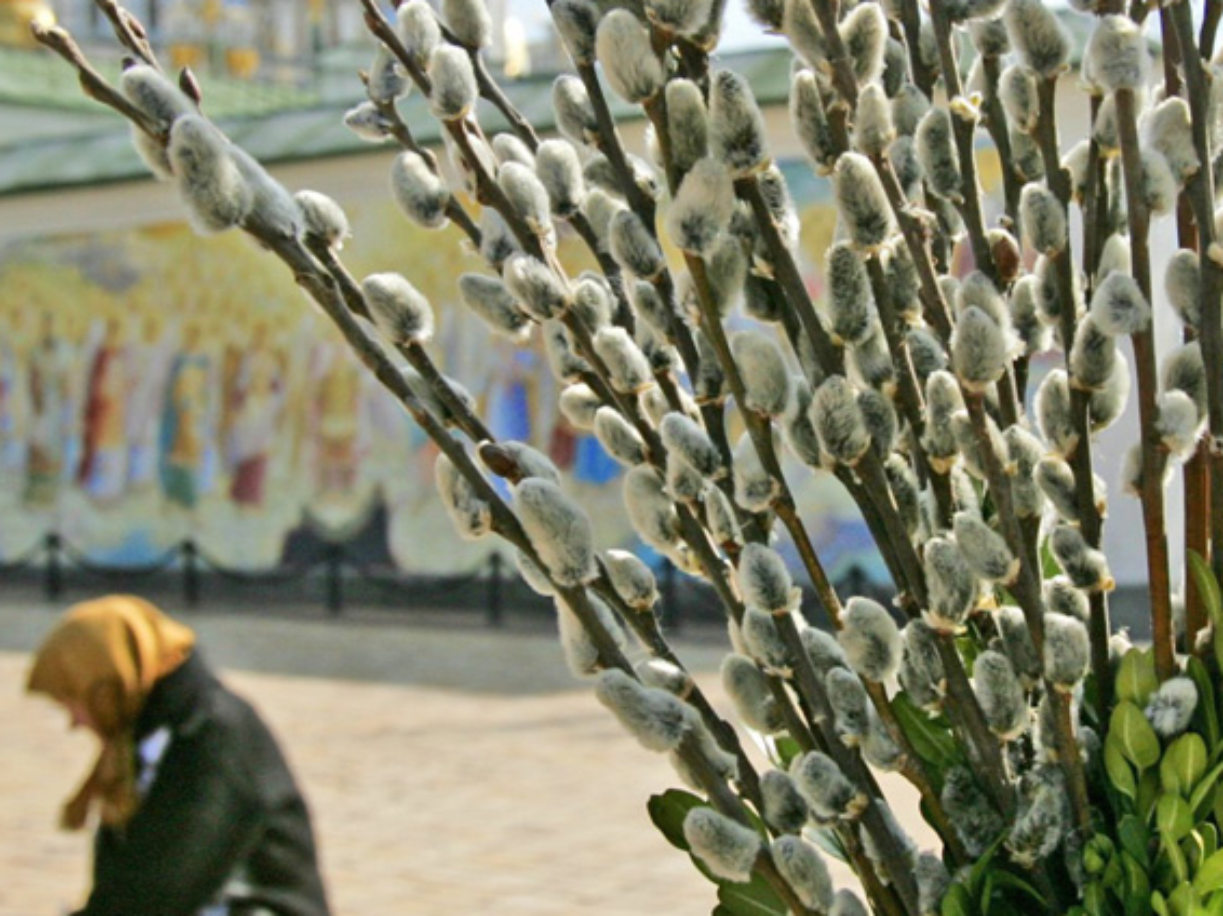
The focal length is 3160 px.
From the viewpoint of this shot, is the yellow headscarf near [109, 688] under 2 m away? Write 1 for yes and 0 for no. 0
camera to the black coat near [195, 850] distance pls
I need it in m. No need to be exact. 4.93
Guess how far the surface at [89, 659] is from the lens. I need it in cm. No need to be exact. 489
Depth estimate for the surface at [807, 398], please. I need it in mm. 2547
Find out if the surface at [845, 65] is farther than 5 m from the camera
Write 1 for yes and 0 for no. 0
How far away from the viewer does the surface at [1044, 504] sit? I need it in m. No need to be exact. 2.57
